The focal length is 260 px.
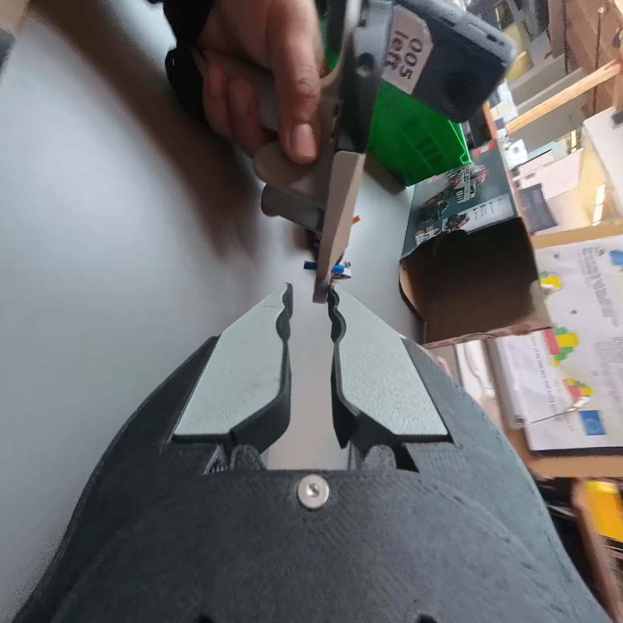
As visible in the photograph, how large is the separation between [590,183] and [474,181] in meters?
7.14

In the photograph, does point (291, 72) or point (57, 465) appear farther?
point (291, 72)

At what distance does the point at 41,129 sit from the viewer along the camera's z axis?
0.12m

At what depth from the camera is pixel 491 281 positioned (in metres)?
0.36

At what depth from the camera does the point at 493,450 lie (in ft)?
0.20

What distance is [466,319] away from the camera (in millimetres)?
352

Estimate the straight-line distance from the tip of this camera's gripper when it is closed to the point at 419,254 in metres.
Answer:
0.36

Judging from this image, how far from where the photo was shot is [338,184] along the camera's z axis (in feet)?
0.44

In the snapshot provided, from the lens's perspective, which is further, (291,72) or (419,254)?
(419,254)

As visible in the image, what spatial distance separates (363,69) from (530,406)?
442 millimetres

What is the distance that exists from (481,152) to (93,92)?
53.4 cm

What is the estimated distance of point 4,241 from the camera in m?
0.10

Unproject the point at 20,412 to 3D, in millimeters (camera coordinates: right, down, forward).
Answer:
(-105, 36, 94)

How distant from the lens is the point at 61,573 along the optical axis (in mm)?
43

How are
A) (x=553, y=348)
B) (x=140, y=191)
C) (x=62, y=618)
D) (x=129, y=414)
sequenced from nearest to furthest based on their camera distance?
(x=62, y=618) < (x=129, y=414) < (x=140, y=191) < (x=553, y=348)

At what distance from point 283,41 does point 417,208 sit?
0.39 m

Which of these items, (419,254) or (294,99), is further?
(419,254)

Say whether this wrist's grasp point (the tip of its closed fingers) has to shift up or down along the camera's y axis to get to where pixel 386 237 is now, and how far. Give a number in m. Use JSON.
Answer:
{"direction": "up", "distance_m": 0.090}

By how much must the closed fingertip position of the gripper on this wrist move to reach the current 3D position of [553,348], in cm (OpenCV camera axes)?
(34.7, 6.6, 22.2)

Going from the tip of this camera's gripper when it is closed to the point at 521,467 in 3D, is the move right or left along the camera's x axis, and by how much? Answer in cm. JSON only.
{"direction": "right", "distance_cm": 4.7}

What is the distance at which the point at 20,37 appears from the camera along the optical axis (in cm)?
11.9

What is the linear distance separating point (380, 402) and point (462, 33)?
212mm

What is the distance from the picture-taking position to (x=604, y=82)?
490.7 cm

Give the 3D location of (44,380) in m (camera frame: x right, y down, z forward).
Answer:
(-0.102, 0.027, 0.100)

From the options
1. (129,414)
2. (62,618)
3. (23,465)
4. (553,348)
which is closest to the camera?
(62,618)

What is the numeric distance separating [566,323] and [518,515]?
1.522 ft

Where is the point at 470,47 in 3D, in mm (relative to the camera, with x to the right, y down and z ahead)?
(93, -154, 153)
